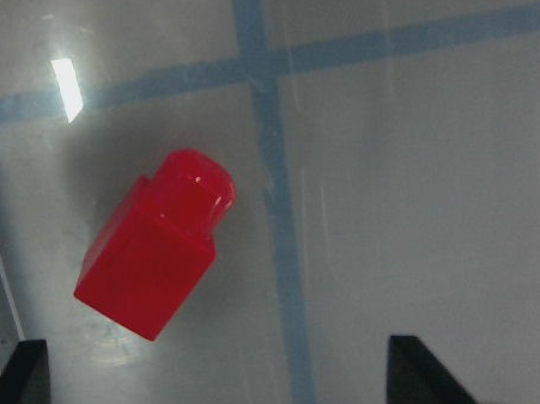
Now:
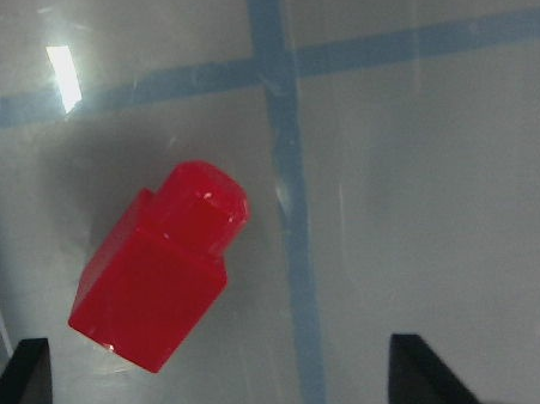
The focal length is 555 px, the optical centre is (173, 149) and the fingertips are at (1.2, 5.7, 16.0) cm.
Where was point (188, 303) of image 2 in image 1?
[180, 276]
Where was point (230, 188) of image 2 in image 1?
[218, 173]
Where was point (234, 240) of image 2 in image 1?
[222, 220]
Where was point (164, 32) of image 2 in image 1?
[159, 35]
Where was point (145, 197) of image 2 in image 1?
[142, 184]
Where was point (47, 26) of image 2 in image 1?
[54, 30]
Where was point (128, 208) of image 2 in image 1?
[127, 194]
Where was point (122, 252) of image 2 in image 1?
[122, 231]
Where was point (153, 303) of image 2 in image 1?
[149, 275]
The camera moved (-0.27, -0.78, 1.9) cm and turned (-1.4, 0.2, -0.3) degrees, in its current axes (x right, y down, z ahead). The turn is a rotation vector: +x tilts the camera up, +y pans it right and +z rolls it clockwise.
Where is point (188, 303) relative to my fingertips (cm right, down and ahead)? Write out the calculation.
Same point in image 1: (180, 276)
Lens distortion: small
Corrected for the turn = (180, 276) rotated by (1.4, -0.2, 0.3) degrees = (177, 262)
Parallax in y = 262 - 303 = -41 px
Pixels from centre = 262 - 149 = 113 px
Depth = (focal length · move down - pixels from centre · move ahead) / parallax = (555 · (-0.78) - 113 · 1.9) / (-41) = (-432.9 - 214.7) / (-41) = -647.6 / (-41) = 15.8 cm
Right of the camera = (x - centre x) · depth / focal length = (188 - 173) · 15.8 / 555 = 0.4 cm
Down from the camera = (y - centre y) · depth / focal length = (303 - 149) · 15.8 / 555 = 4.4 cm
Offset = (right, down, depth) - fingertips = (0.4, 4.4, 15.8) - (1.2, 5.7, 16.0) = (-0.8, -1.3, -0.2) cm
Between the fingers? maybe
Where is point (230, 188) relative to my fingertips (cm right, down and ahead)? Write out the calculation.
Same point in image 1: (218, 173)
Lens distortion: small
Corrected for the turn = (218, 173) rotated by (1.4, -0.2, 0.3) degrees = (216, 160)
Parallax in y = 160 - 188 = -28 px
Pixels from centre = 160 - 149 = 11 px
Depth = (focal length · move down - pixels from centre · move ahead) / parallax = (555 · (-0.78) - 11 · 1.9) / (-28) = (-432.9 - 20.9) / (-28) = -453.8 / (-28) = 16.2 cm
Right of the camera = (x - centre x) · depth / focal length = (230 - 173) · 16.2 / 555 = 1.7 cm
Down from the camera = (y - centre y) · depth / focal length = (188 - 149) · 16.2 / 555 = 1.1 cm
Offset = (right, down, depth) - fingertips = (1.7, 1.1, 16.2) - (1.2, 5.7, 16.0) = (0.5, -4.6, 0.2) cm
Between the fingers? no
